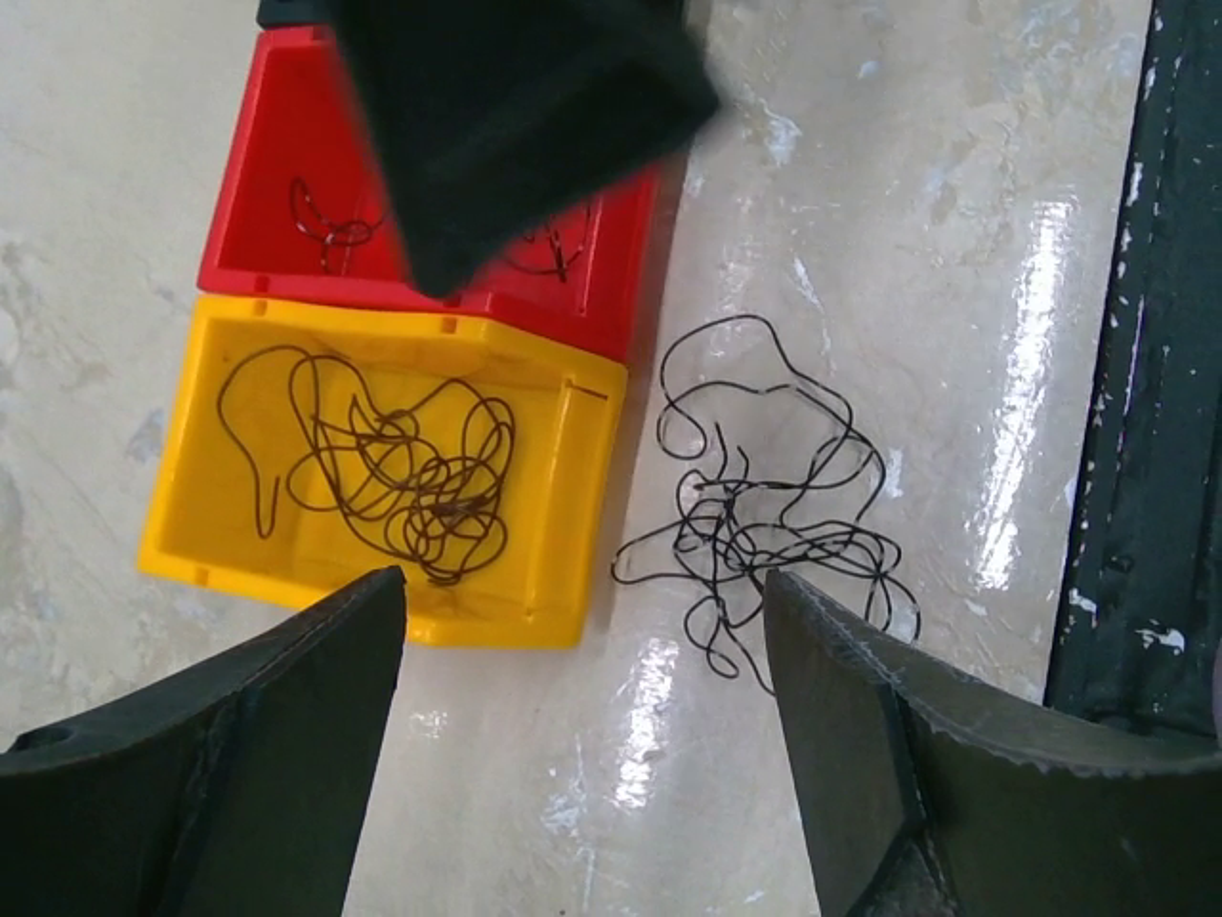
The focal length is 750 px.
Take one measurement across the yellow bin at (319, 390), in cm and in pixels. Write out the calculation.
Real span ≈ 18.2 cm
Opposite edges: (175, 415), (598, 515)
Span in pixels = √((598 − 175)² + (515 − 415)²) = 435 px
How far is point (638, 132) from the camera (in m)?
0.129
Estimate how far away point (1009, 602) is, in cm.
28.9
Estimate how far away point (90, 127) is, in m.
0.451
